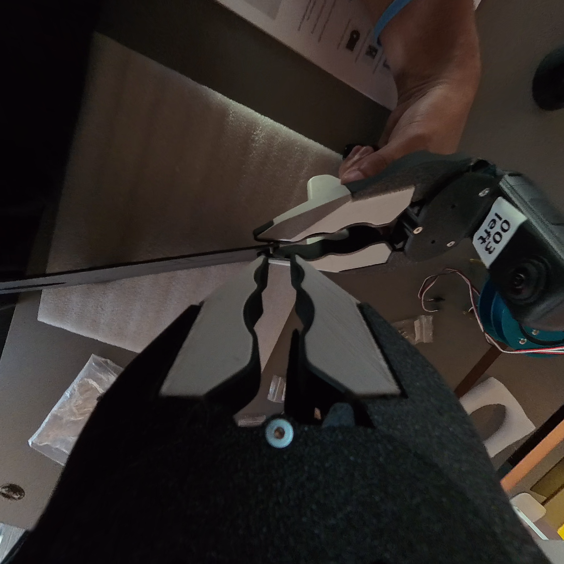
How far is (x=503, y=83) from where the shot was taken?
0.811 feet

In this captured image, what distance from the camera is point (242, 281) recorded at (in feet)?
0.357

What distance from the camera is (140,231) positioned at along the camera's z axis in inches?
10.44

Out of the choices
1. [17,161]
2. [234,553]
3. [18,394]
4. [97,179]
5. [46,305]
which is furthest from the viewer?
[18,394]

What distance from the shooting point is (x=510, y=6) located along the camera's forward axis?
9.03 inches

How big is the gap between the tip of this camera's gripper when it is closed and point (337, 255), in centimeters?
4.5

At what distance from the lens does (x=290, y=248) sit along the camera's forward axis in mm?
169

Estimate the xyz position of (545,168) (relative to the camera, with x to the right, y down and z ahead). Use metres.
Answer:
(0.305, -0.131, 0.273)

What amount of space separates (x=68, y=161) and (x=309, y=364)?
1.055ft

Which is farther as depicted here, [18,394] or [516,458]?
[516,458]

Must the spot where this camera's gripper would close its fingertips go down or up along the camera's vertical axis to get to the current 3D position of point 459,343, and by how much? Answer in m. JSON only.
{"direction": "down", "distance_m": 0.101}

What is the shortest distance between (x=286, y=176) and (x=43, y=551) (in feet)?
0.901

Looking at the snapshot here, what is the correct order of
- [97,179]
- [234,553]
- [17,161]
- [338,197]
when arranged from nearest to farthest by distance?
[234,553] < [338,197] < [17,161] < [97,179]

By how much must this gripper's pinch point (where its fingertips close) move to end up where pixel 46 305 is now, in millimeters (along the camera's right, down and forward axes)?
(-279, 43, 130)

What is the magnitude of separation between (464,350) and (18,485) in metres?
0.697

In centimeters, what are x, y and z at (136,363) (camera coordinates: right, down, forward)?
(-4.4, 2.5, 7.1)

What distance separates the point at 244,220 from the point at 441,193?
0.613 feet

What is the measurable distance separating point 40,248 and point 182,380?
1.047 ft

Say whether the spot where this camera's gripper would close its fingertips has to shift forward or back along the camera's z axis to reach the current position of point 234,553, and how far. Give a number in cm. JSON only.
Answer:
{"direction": "back", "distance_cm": 11.5}

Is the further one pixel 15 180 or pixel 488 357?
pixel 488 357

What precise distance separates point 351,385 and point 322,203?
0.110 meters

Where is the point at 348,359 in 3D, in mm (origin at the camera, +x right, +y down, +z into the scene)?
(20, 24, 72)

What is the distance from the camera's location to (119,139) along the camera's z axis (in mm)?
240

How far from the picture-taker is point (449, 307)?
31.5 cm

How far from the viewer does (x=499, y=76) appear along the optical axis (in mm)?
245

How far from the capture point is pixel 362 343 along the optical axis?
0.077 metres

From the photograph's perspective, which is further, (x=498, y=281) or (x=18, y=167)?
(x=18, y=167)
